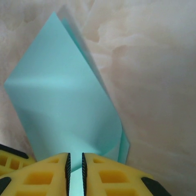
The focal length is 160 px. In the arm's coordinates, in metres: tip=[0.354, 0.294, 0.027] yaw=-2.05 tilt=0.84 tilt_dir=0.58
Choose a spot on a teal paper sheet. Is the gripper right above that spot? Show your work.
Teal paper sheet: pixel (63, 106)
Going straight down, the gripper lands at: (91, 153)
Offset right in the image ~ -0.025 m
Offset up in the image ~ 0.029 m
Image right, in the arm's axes = (cos(yaw), sin(yaw)) = (cos(-2.05), sin(-2.05)) = (-0.461, -0.887)
Image up, in the arm's axes = (-sin(yaw), cos(yaw)) = (0.887, -0.461)
Move = offset right * image right + offset up * image up = -0.025 * (-0.461, -0.887) + 0.029 * (0.887, -0.461) = (0.037, 0.009) m
New position = tip + move = (0.354, 0.294) + (0.037, 0.009) = (0.391, 0.303) m
Distance to move = sqrt(0.037**2 + 0.009**2) = 0.038 m
Lined up (within 0.02 m)? 0.038 >= 0.02, so no
